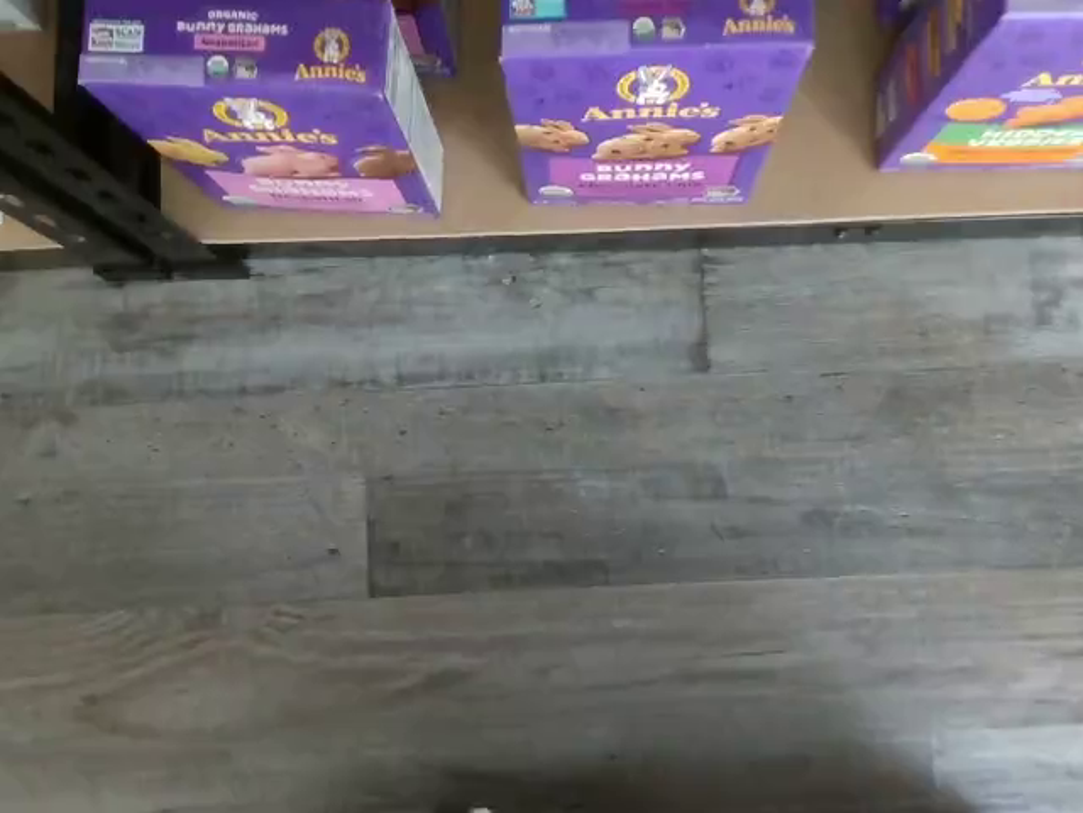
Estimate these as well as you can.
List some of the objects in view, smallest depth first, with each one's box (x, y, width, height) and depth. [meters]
1. purple snack box: [80, 0, 363, 213]; 0.474 m
2. purple snack box: [501, 0, 313, 205]; 0.498 m
3. purple snack box: [877, 0, 206, 171]; 0.516 m
4. black metal shelf rack: [0, 0, 247, 283]; 0.531 m

